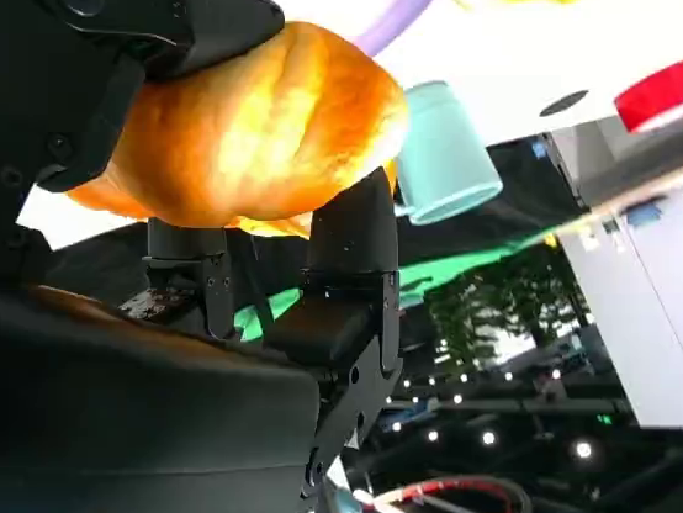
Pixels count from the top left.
Prompt: Am I right that the spot at <546, 173> is closer to the camera than the spot at <667, 338>, or not? (Y/N)
Response: Y

Prompt: How far from the camera would you say the spot at <533, 496> is?
Response: About 12.9 feet

Prompt: Looking at this photo, what's the depth of the spot at <645, 218>?
Response: About 6.7 feet

Prompt: Report the depth difference of the spot at <448, 414> with respect to the spot at <682, 421>.
Response: About 8.4 feet

Prompt: Need depth of the spot at <490, 486> from the camera.
Response: About 14.4 feet

Prompt: What's the length of the vector from the spot at <546, 173> to the spot at <533, 496>?
Response: About 12.2 feet

